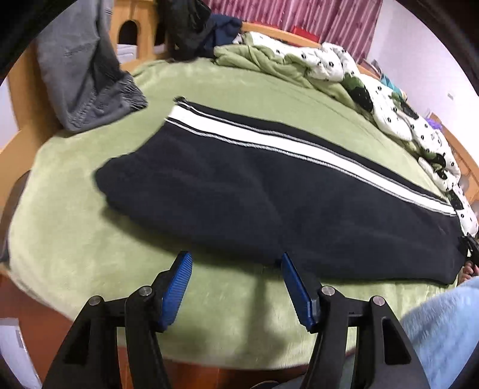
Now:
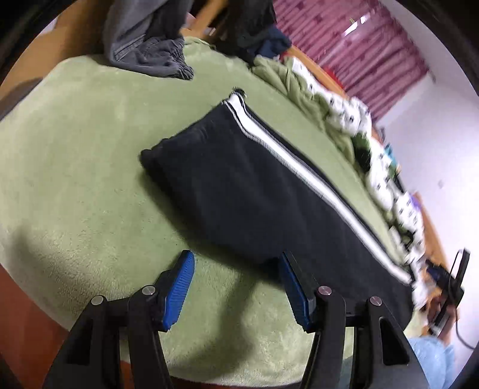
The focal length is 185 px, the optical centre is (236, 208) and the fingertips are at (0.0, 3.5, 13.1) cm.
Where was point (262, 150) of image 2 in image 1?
[218, 143]
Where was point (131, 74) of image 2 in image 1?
[92, 131]
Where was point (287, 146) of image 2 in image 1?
[254, 125]
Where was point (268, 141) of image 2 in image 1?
[224, 132]
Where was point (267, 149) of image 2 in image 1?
[223, 140]
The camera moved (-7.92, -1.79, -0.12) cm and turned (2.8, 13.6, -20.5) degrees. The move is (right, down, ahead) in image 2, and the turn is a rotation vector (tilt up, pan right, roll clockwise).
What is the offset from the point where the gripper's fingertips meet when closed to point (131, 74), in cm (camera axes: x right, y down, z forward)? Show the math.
In image 1: (92, 131)
Lens distortion: too large to triangulate
Depth ≈ 15.9 cm
Right of the camera ≈ -13.3 cm
Down from the camera ≈ -17.1 cm
Offset = (right, down, depth) − fingertips = (-13.3, -17.1, 15.9) − (0.0, 3.5, 13.1) = (-13.3, -20.6, 2.8) cm
If I closed now, would that point be between the fingertips? no
